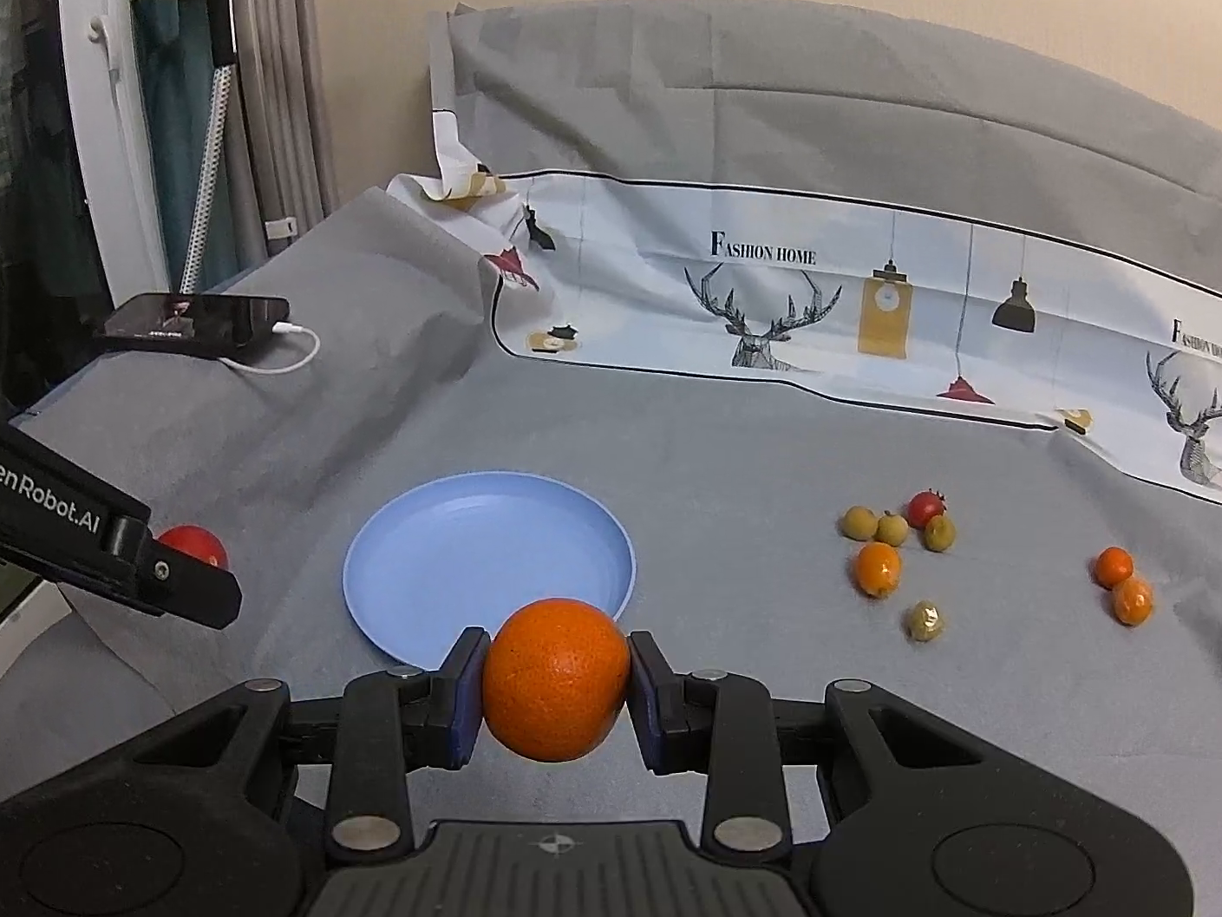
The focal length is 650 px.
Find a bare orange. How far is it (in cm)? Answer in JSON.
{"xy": [557, 664], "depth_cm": 11.6}
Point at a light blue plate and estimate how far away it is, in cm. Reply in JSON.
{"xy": [460, 551], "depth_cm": 45.8}
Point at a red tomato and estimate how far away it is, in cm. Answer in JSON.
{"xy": [928, 503], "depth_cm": 47.0}
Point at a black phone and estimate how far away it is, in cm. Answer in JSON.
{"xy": [162, 324], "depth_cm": 40.9}
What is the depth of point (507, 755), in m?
0.341
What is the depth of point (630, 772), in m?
0.330
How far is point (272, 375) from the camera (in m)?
0.389
